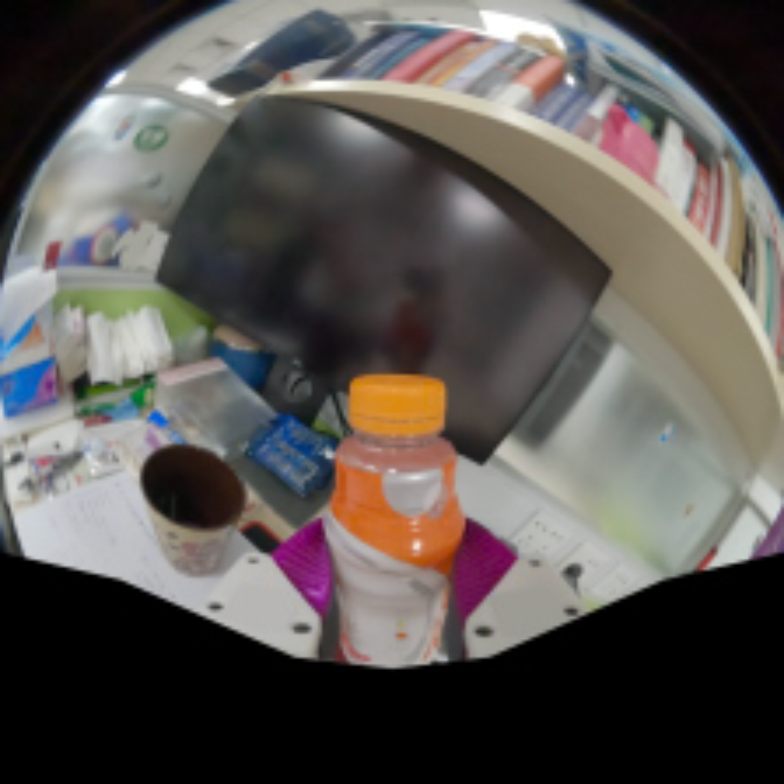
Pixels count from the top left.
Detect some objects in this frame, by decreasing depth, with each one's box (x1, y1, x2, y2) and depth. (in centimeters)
- white power socket: [511, 511, 578, 564], 41.3 cm
- blue snack packet: [245, 413, 336, 497], 38.8 cm
- white power socket: [556, 542, 616, 592], 38.4 cm
- black computer monitor: [158, 94, 609, 462], 31.7 cm
- brown paper cup: [140, 444, 245, 574], 23.6 cm

